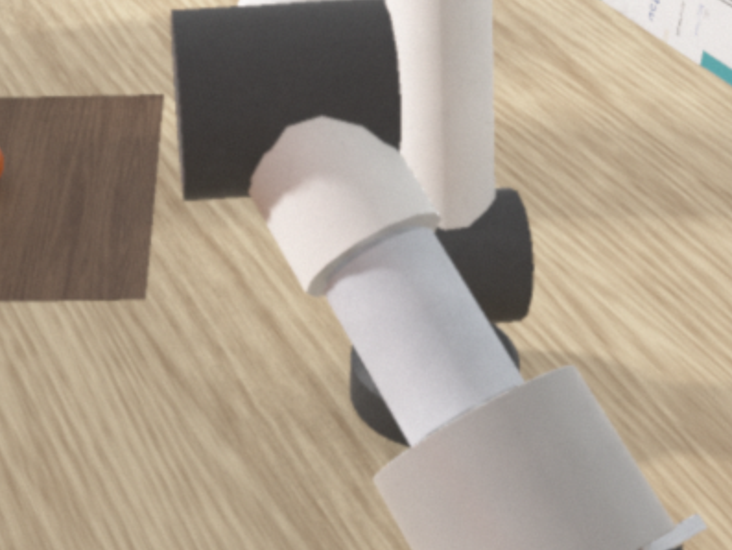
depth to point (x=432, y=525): 17.2 inches
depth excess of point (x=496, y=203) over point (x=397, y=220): 9.6 inches
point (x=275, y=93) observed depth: 18.4 inches
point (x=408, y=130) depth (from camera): 27.1 inches
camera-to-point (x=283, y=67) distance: 18.4 inches
